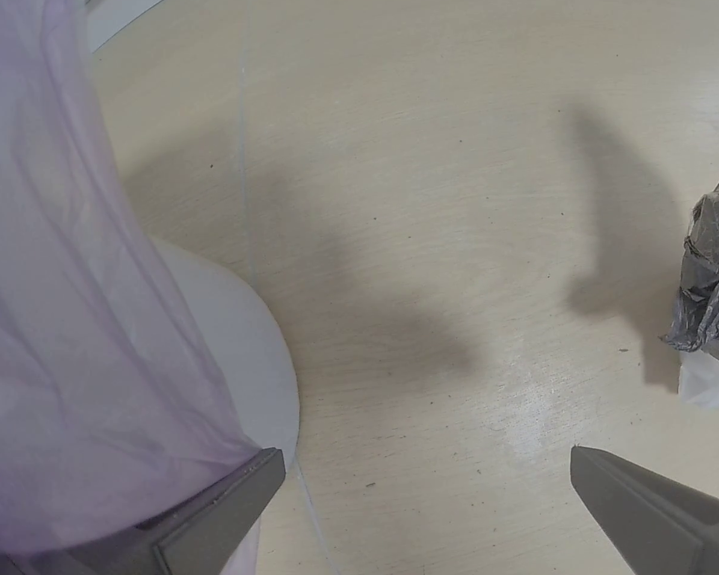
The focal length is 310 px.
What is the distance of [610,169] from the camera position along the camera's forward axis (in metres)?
0.15

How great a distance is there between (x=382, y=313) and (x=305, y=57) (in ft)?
0.74

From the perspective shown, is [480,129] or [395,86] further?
[395,86]

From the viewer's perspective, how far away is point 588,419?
0.459 ft

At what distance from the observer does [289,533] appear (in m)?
0.18

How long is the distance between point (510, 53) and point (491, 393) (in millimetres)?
244

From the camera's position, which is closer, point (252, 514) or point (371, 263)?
point (252, 514)

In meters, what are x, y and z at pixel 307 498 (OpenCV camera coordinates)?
(-0.039, 0.136, 0.180)

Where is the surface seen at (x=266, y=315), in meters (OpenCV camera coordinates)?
(-0.060, 0.018, 0.202)

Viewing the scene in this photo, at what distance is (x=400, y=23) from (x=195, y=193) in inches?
8.52

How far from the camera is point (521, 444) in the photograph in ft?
0.49

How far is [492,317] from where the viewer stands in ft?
0.54

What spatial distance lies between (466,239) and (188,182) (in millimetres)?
223

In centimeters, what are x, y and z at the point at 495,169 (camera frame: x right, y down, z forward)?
(8.3, -7.6, 17.7)

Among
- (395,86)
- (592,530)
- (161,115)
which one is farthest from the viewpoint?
(161,115)

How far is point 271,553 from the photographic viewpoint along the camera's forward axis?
181 mm

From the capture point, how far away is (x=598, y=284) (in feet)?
0.49

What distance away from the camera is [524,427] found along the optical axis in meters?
0.15

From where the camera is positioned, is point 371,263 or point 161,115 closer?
point 371,263

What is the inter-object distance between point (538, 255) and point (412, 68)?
167mm

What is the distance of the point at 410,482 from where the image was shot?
0.540ft

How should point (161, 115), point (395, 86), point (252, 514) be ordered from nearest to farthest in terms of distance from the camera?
1. point (252, 514)
2. point (395, 86)
3. point (161, 115)

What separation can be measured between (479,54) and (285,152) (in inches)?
6.42
